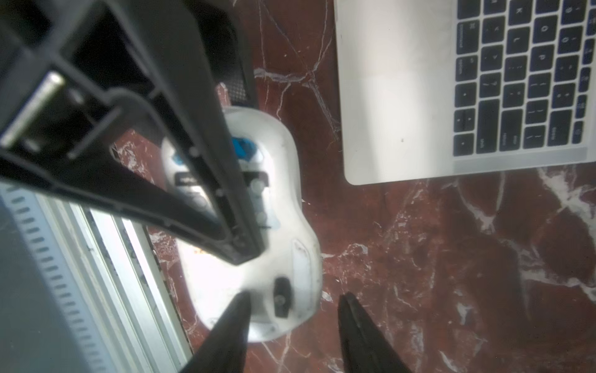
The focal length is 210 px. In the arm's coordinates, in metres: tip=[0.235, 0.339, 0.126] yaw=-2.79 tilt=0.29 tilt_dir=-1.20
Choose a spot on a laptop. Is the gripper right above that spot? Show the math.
Laptop: pixel (466, 88)
Spot straight below the gripper: (294, 303)
Gap right in the image ≈ 0.140 m
Gap up in the image ≈ 0.111 m
Image right, in the arm's axes = (cos(yaw), sin(yaw)) = (cos(-2.79), sin(-2.79)) = (-0.939, -0.344)
Image up, in the arm's axes = (-sin(yaw), cos(yaw)) = (0.344, -0.939)
Move = gap right × image right + gap up × image up = 0.140 × (-0.939, -0.344) + 0.111 × (0.344, -0.939) = (-0.093, -0.152) m
Target = tip + move = (0.235, 0.339) + (-0.093, -0.152) = (0.142, 0.187) m
Length of the move = √((-0.093)² + (-0.152)²) = 0.178 m
Lined up (within 0.02 m)? 0.178 ≥ 0.02, so no
